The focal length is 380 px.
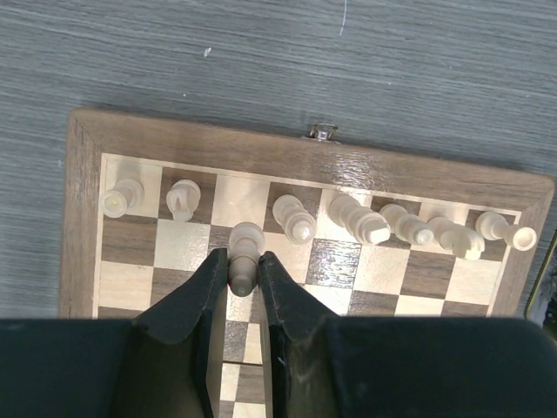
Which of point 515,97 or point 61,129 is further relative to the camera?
point 515,97

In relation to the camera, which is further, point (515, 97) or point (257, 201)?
point (515, 97)

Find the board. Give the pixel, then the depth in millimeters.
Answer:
[83, 219], 206 millimeters

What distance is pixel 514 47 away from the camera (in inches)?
9.59

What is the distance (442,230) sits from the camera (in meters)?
0.220

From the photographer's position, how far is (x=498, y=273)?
248 mm

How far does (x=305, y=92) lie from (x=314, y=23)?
39 millimetres

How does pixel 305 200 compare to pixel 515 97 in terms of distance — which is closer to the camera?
pixel 305 200

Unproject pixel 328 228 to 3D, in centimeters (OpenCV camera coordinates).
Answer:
(2.9, 1.2, 22.7)

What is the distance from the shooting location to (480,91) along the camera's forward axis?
0.247m

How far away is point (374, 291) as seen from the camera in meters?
0.239

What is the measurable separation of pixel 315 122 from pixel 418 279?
0.383 ft

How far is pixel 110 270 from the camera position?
0.214m

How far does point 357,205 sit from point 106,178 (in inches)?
5.44

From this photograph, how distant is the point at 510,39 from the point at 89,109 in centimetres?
25.3

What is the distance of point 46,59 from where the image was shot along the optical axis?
0.208 metres

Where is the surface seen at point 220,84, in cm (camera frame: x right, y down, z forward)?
(-3.5, -7.4, 22.4)

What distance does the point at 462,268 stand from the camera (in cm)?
24.4
